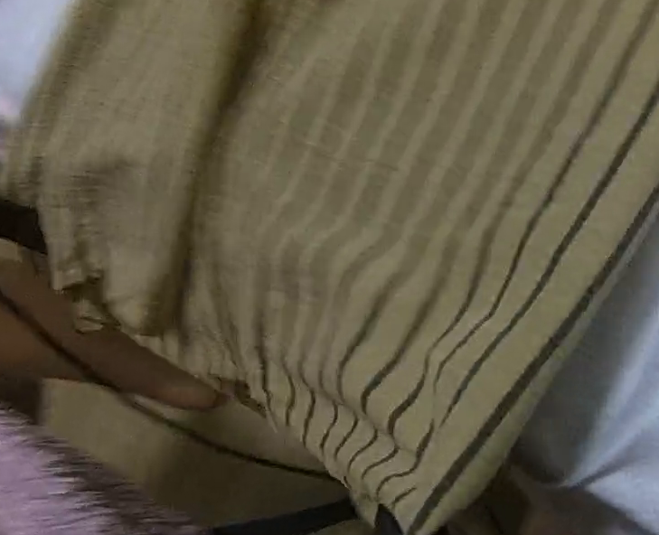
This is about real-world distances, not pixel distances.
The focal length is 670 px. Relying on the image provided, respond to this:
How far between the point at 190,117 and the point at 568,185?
13.4 cm

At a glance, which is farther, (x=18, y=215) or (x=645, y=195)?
(x=18, y=215)

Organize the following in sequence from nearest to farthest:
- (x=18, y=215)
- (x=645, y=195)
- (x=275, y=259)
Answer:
(x=645, y=195), (x=275, y=259), (x=18, y=215)

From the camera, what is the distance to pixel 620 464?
0.510ft

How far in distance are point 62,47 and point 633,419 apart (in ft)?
0.903

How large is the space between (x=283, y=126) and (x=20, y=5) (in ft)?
1.056

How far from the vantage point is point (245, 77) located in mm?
230

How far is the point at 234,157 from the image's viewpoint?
22.3cm

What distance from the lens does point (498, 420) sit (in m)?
0.135

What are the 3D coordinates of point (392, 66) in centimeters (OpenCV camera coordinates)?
(1.7, -5.8, 18.8)

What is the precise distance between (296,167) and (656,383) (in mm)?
112

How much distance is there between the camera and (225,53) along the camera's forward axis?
0.228 metres

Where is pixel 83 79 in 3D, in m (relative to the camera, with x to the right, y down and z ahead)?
(-0.109, -0.084, 0.278)

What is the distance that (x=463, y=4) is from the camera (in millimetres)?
178

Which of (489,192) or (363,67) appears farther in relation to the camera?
(363,67)

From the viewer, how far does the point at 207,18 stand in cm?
23.0

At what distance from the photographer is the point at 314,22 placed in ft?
0.708

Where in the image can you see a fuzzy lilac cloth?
[63,477]
